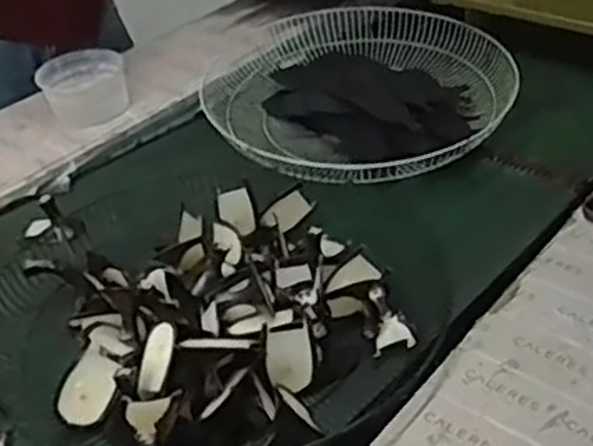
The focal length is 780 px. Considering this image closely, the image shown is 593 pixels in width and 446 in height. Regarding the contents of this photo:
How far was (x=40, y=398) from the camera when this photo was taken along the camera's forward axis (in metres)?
0.703

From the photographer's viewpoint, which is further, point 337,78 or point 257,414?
point 337,78

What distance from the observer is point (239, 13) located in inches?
52.74

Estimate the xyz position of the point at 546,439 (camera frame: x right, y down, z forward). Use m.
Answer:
(0.198, 0.172, 0.601)

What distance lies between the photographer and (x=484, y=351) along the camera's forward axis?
0.679 meters

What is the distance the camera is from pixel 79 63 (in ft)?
3.708

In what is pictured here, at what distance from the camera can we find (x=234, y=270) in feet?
2.766

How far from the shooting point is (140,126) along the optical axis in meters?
1.093

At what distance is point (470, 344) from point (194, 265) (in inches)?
12.01

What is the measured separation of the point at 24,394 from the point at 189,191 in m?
0.327

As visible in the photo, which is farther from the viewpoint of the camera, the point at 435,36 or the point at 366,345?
the point at 435,36

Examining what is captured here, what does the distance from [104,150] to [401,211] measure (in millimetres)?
406

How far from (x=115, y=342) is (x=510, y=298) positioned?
36.7 centimetres

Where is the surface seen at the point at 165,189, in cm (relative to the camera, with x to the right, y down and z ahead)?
(-16.0, -4.2, 97.7)

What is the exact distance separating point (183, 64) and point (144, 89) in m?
0.069

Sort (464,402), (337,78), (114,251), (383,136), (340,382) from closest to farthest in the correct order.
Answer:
(464,402)
(340,382)
(114,251)
(383,136)
(337,78)

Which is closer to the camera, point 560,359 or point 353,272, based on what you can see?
point 560,359

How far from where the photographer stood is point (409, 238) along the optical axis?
0.928 m

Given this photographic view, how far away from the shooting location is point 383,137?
1.016 meters

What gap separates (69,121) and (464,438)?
0.725 metres

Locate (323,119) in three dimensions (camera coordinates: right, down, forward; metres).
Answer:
(0.038, -0.143, 1.071)

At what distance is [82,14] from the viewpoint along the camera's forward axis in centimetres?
115.8

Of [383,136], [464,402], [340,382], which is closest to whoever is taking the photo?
[464,402]
